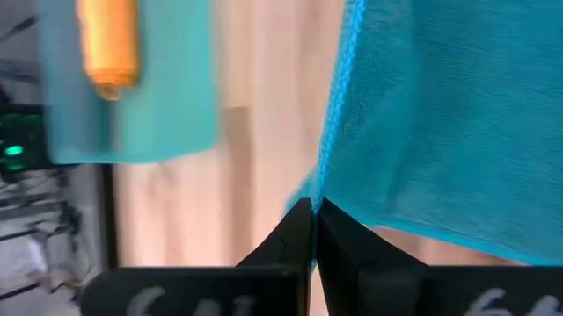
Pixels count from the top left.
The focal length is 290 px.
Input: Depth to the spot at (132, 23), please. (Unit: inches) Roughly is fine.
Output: It's roughly 12 in from the lens.
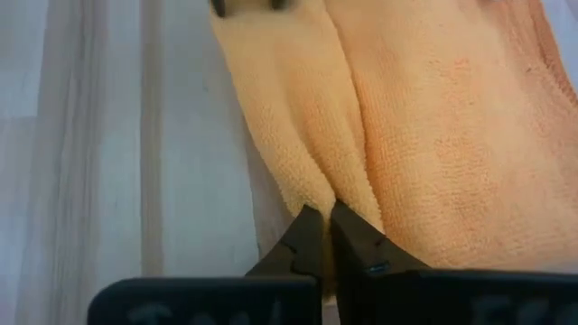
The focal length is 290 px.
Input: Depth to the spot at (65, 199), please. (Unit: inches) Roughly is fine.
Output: It's roughly 4 in from the lens.
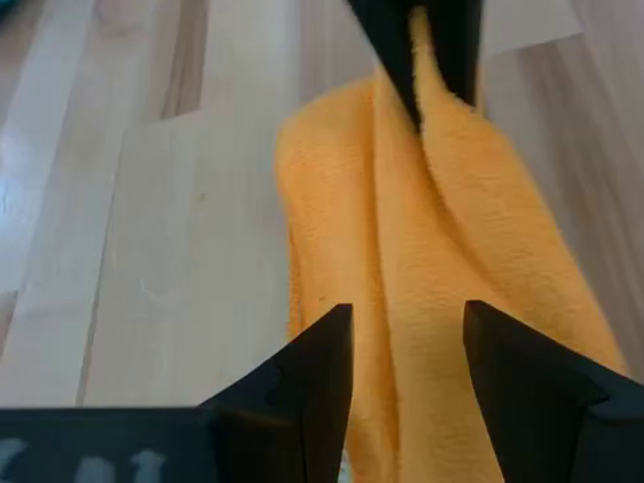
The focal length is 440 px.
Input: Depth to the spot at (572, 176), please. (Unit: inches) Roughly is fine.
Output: It's roughly 6 in from the lens.
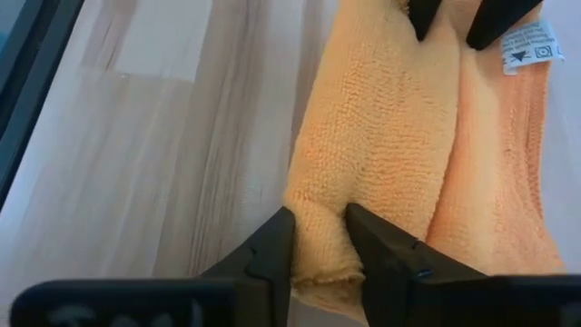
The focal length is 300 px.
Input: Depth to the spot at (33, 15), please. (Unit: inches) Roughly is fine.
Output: It's roughly 4 in from the lens.
